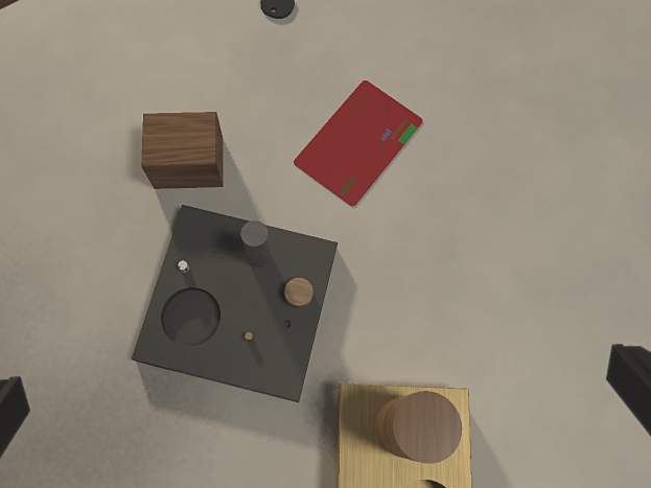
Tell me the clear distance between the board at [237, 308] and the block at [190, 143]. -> Approximately 1.6 cm.
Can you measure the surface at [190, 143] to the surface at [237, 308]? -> Approximately 10.9 cm.
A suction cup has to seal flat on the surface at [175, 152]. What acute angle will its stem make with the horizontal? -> Approximately 90 deg.
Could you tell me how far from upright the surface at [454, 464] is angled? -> Approximately 90 deg.
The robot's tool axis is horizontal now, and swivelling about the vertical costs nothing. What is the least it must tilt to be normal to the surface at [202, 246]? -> Approximately 90 deg.
